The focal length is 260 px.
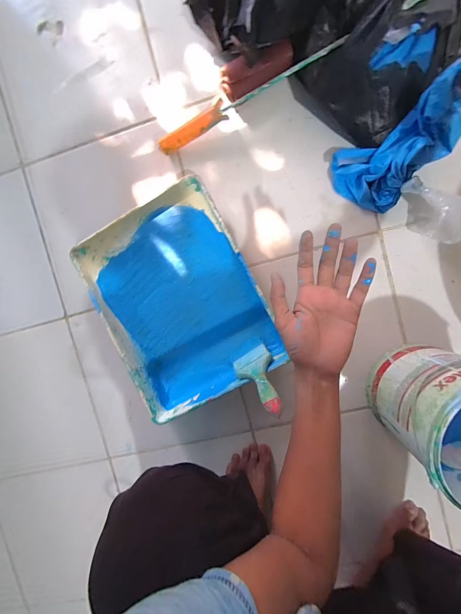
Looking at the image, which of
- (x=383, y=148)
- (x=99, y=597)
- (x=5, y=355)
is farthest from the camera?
(x=5, y=355)

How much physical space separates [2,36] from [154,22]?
326mm

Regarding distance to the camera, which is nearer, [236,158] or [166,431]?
[236,158]

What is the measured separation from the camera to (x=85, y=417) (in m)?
0.790

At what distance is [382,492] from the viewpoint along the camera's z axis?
0.489 metres

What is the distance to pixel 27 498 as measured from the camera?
0.722 meters

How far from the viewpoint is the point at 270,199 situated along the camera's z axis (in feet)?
1.606

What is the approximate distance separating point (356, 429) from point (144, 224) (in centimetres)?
56.0

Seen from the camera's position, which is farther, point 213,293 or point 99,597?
point 213,293

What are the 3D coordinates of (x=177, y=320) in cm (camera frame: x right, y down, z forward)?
(-10.3, 2.5, 50.6)

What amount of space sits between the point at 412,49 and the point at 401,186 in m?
0.184

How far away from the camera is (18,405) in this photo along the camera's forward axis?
2.252ft

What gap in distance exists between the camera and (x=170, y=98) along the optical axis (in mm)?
498

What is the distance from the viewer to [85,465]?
0.810m

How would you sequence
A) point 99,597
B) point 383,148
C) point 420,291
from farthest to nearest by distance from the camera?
point 420,291
point 383,148
point 99,597

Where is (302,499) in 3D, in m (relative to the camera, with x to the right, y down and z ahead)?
(0.080, 0.215, 0.290)

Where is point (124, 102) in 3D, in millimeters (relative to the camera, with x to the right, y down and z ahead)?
(-208, -400, 509)

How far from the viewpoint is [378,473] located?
49.1 centimetres

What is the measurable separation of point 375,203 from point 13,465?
1.052 m

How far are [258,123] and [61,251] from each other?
0.477 metres

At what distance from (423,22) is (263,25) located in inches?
8.25

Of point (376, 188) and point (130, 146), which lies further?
point (130, 146)

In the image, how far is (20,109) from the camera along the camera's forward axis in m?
0.555
